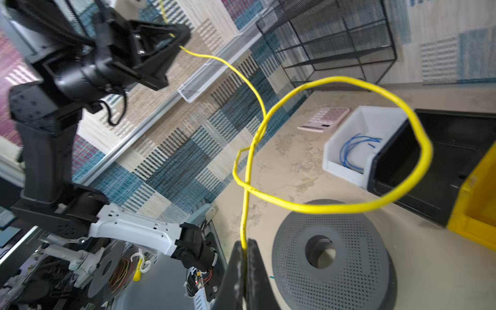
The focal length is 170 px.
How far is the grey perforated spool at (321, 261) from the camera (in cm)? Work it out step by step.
Actual span ~ 19.4 cm
Edges: (272, 261), (390, 261)
Span in the image = 390 - 272 = 118 px
Distance from the camera = focal length * actual span / span in the image = 170 * 19.4 / 118 = 27.9 cm
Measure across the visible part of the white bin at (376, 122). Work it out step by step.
Actual span ~ 18.7 cm
Edges: (339, 177), (379, 107)
Span in the image = sqrt((379 - 339)**2 + (177 - 107)**2) = 81 px
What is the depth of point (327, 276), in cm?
28.4
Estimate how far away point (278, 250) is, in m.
0.36
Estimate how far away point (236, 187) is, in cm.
73.0
